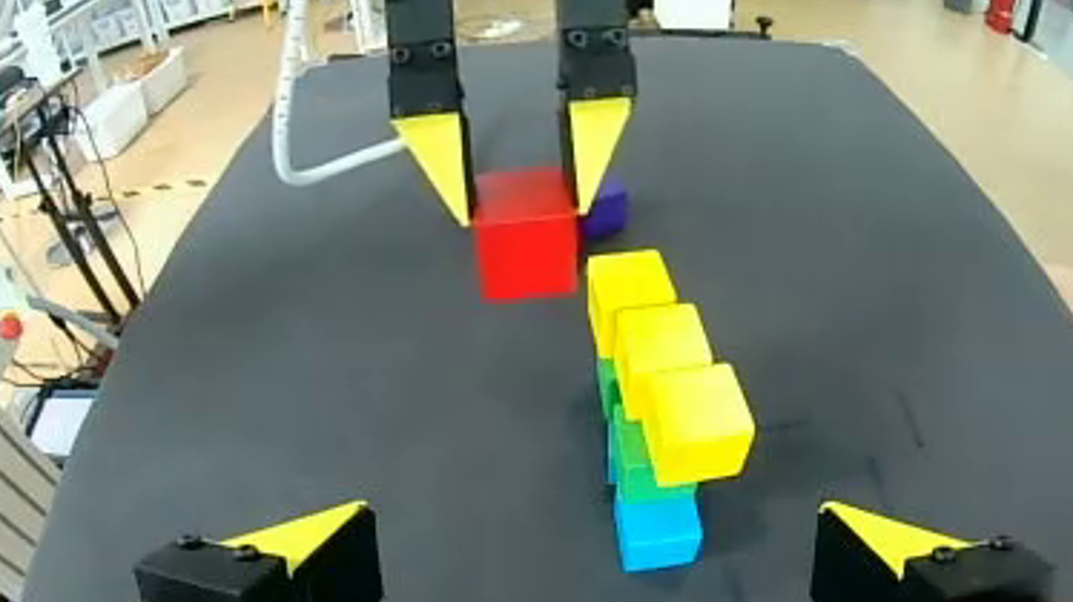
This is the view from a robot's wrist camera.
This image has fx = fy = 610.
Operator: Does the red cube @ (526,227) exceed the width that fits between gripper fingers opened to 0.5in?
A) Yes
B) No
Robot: A) Yes
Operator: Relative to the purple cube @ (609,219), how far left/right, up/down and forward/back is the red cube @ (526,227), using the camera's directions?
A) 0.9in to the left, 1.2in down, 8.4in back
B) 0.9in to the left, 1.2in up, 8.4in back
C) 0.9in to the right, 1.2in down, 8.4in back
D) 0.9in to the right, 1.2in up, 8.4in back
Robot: A) 0.9in to the left, 1.2in down, 8.4in back
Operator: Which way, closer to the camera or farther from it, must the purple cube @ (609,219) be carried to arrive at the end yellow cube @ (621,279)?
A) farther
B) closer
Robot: B) closer
